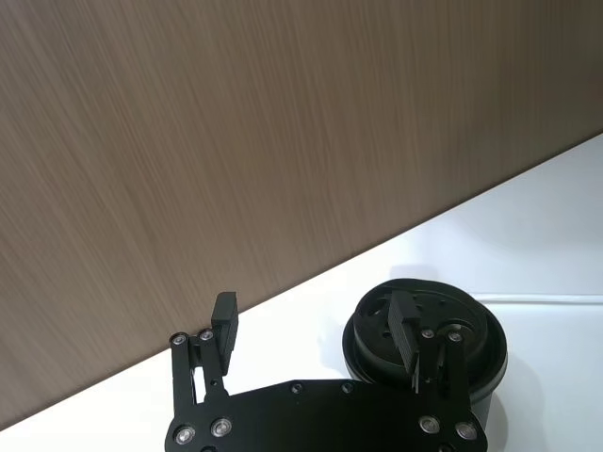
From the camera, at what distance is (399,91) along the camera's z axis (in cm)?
43.0

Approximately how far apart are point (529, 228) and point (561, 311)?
14.5 cm

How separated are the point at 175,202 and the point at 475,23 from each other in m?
0.408

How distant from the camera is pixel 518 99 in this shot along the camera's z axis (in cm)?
51.5

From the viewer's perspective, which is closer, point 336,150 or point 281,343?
point 281,343

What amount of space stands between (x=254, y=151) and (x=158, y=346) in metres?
0.236

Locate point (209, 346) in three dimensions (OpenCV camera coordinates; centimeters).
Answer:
(-3.7, 4.9, 15.2)

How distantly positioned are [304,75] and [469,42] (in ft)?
0.742

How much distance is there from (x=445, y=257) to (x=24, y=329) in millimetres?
438

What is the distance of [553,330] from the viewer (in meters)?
0.307

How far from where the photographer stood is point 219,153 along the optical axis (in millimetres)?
366

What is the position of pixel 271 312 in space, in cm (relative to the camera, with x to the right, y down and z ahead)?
(-3.3, 9.5, 42.0)

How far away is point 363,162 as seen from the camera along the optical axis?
0.440m

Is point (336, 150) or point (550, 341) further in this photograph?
point (336, 150)

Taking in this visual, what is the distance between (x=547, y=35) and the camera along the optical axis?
49.8 centimetres

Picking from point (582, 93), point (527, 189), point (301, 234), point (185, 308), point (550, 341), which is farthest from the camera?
point (582, 93)

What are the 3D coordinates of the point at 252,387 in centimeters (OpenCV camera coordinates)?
(-4.4, 14.4, 33.3)

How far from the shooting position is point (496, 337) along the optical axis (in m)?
0.191

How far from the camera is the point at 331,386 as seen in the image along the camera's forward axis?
0.126 m

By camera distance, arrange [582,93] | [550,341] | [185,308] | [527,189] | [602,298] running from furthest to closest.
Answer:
[582,93] > [527,189] > [185,308] > [602,298] > [550,341]

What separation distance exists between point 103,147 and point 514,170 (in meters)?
0.556

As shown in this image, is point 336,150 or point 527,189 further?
point 527,189

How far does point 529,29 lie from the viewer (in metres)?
0.480
